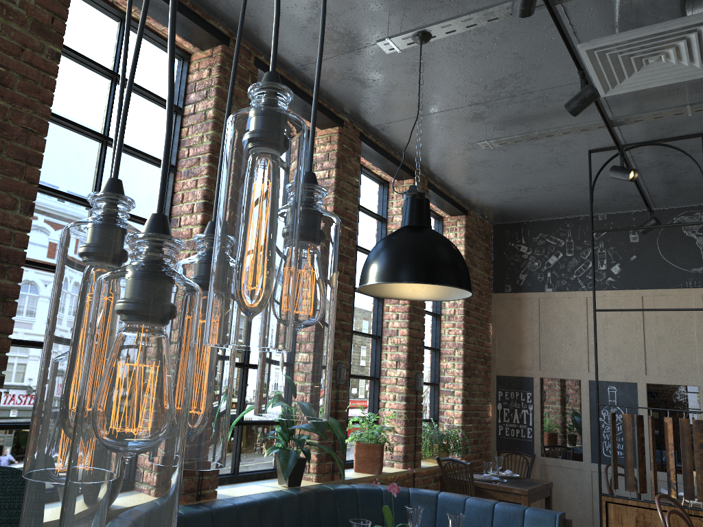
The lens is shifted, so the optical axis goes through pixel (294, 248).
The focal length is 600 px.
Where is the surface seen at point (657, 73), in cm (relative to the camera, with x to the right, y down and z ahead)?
(162, -78, 270)

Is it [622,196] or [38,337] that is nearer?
[38,337]

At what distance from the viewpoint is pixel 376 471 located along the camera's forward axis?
4317 millimetres

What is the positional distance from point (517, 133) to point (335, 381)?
2.25 meters

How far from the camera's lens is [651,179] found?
515 centimetres

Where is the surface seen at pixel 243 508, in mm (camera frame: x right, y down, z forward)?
(-246, 1277, 2968)

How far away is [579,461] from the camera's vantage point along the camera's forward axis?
228 inches

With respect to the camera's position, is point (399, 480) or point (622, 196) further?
point (622, 196)

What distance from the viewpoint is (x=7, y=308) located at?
2250 millimetres

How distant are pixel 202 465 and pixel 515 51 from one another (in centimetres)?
337

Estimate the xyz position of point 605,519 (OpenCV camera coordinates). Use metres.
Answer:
(2.10, 1.83, 4.06)

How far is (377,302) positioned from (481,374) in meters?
1.83

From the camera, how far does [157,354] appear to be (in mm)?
406

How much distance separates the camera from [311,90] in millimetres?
4013

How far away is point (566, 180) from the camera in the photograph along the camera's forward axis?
17.4ft

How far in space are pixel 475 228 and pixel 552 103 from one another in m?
2.52

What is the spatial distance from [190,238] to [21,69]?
44.9 inches

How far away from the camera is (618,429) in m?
5.66

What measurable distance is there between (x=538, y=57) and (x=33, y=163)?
275cm

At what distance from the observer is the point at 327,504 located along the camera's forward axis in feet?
11.5

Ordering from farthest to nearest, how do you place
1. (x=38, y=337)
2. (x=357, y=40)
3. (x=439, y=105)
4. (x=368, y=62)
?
(x=439, y=105), (x=368, y=62), (x=357, y=40), (x=38, y=337)

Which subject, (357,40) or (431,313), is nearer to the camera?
(357,40)

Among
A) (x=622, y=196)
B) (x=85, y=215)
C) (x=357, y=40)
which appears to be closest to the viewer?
(x=85, y=215)
